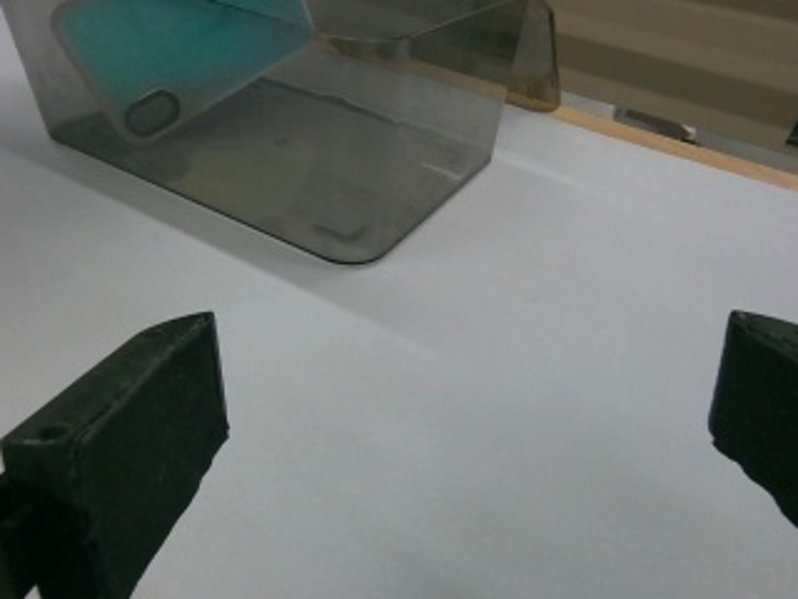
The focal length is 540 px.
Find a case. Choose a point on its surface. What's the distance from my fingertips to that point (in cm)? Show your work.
Where the fingertips would meet: pixel (463, 340), depth ≈ 11.2 cm
Case: pixel (180, 48), depth ≈ 21.9 cm
Forward = object depth - fingertip depth = 21.9 - 11.2 = 10.7 cm
Right of the fingertips ≈ -10.6 cm
Down from the fingertips ≈ -11.1 cm
Straight-line distance = sqrt(forward^2 + right^2 + down^2) = sqrt(10.7^2 + (-10.6)^2 + (-11.1)^2) = 18.7 cm
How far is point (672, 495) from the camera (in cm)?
17.4
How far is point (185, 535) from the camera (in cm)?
14.6
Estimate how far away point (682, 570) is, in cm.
15.5
